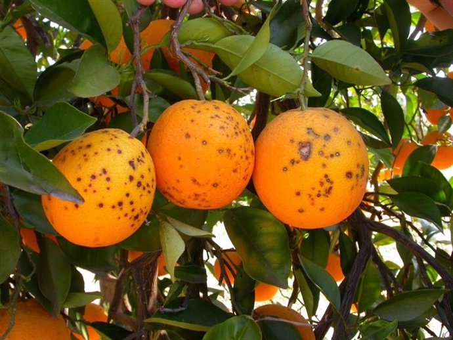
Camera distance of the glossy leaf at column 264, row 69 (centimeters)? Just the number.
56.4
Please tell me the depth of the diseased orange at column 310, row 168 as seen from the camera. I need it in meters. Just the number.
0.534
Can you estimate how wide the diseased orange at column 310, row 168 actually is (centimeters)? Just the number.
7.3
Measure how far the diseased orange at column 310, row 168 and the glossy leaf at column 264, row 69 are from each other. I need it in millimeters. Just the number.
77
